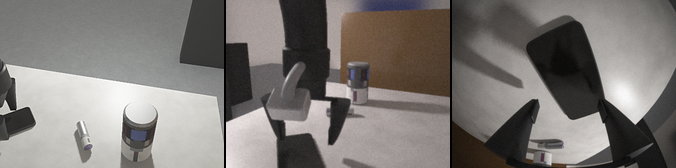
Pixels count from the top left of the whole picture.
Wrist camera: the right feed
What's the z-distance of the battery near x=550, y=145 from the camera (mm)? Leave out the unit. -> 207
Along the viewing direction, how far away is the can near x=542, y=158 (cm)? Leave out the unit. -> 23.7
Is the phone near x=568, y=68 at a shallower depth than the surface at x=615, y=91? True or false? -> true
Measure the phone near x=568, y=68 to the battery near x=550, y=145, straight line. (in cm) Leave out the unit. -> 20.6
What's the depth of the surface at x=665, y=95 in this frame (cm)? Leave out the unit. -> 114.6
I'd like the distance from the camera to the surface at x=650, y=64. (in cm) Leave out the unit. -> 11.0
